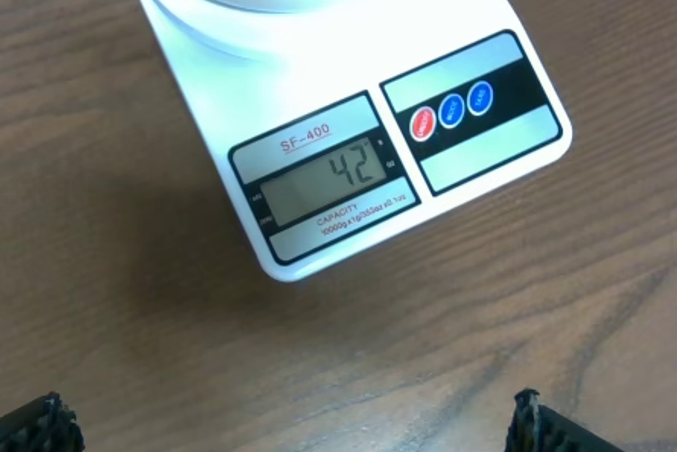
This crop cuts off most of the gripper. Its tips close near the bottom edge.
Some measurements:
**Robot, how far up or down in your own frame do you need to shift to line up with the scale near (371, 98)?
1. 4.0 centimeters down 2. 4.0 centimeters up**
2.

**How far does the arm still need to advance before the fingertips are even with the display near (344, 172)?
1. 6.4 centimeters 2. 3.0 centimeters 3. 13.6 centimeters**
3.

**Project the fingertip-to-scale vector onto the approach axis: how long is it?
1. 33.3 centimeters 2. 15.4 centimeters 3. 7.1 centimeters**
2.

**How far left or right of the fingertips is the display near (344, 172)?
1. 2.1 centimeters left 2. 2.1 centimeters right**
2.

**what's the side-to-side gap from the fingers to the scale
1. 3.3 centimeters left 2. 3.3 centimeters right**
2.

